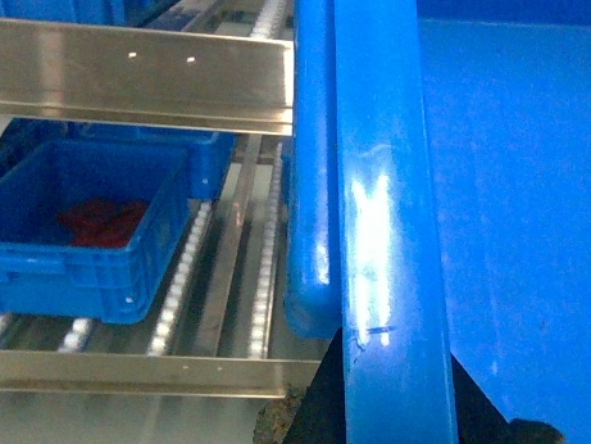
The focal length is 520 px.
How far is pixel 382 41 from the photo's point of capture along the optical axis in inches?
3.51

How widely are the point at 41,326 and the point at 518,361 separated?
91.7 centimetres

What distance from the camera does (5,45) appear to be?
48.9 cm

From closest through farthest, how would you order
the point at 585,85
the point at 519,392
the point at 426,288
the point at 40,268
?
the point at 426,288 → the point at 519,392 → the point at 585,85 → the point at 40,268

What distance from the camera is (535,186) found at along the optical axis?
0.25 metres

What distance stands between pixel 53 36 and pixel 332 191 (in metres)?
0.48

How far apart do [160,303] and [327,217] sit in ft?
3.19

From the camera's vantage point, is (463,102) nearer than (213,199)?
Yes

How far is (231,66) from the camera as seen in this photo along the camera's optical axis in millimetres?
515

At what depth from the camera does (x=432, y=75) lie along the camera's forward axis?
0.26 m

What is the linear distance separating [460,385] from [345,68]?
0.179 feet

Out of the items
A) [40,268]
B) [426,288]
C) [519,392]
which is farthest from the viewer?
[40,268]

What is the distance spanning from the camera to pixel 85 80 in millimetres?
512

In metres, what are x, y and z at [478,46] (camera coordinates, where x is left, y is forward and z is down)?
(-0.101, 0.279, -0.097)

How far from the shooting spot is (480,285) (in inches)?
8.82

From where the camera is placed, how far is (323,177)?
3.39 inches

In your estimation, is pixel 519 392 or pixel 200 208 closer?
pixel 519 392

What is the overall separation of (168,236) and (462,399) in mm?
1000

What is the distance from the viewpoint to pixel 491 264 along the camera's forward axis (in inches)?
9.08

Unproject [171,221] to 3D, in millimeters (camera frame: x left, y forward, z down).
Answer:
(244, 1052, -1)

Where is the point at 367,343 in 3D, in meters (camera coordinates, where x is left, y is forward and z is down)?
(-0.010, 0.070, 0.017)

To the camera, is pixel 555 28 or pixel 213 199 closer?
pixel 555 28

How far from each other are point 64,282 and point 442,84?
0.80m
